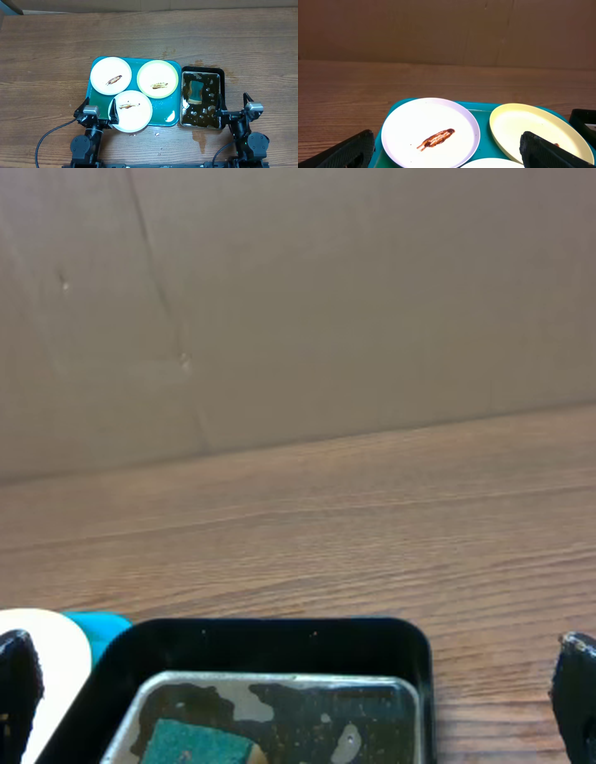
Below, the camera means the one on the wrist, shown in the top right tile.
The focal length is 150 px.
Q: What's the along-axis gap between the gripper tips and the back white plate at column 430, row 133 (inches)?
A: 6.1
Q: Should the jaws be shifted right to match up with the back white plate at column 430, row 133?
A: nope
